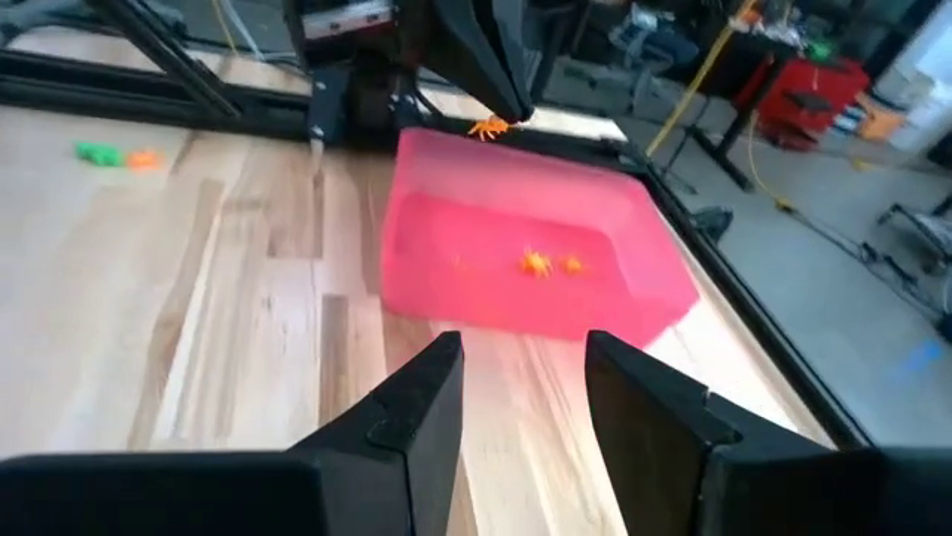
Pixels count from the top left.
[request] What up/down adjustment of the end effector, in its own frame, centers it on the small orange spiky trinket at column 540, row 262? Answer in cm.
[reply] Down: 10.2 cm
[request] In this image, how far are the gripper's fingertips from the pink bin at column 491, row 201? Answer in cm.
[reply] 41.5 cm
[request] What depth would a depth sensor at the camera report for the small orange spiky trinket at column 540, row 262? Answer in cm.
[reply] 46.1 cm
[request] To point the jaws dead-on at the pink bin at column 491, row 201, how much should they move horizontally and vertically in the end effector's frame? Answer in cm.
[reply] Left: 0.5 cm; down: 5.9 cm
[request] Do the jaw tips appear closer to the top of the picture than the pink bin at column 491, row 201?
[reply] No
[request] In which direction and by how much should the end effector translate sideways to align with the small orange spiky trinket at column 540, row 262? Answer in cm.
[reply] Right: 4.1 cm
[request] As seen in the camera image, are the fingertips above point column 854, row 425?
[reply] Yes
